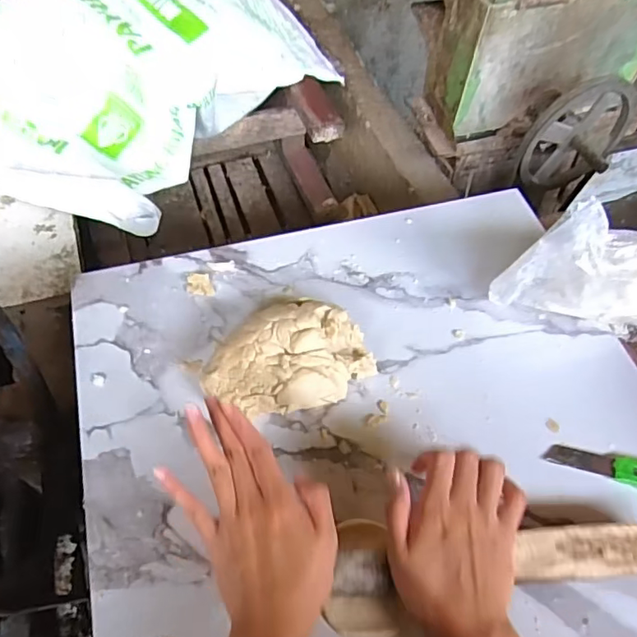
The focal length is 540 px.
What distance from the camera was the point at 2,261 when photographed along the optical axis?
822mm

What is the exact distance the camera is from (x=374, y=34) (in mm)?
1561

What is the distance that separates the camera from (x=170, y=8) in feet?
2.880

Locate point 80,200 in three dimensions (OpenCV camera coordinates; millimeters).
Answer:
(-362, -177, 834)

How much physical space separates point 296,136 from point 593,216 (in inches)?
32.20

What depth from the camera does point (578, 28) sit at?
0.861 meters

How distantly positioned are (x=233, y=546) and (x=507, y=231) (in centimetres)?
42.0

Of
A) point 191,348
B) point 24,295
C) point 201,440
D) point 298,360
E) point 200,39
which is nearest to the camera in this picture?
point 201,440

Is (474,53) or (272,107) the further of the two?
(272,107)

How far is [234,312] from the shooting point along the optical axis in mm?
526

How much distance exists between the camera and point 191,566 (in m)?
0.390

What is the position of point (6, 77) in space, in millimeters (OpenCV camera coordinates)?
(-465, -357, 836)

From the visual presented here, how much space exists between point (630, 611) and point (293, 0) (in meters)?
1.333

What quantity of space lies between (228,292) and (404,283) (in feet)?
0.578

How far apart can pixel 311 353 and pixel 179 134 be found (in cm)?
59.5

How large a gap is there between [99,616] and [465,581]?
0.846 feet

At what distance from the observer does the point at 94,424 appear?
0.455 metres

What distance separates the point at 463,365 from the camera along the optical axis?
0.496 meters

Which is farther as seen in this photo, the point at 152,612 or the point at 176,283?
the point at 176,283

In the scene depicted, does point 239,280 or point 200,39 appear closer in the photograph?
point 239,280

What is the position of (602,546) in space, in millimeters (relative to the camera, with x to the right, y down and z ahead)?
(204, 165, 377)

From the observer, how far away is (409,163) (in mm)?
1000

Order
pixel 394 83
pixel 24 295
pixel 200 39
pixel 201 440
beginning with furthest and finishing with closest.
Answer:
pixel 394 83
pixel 200 39
pixel 24 295
pixel 201 440
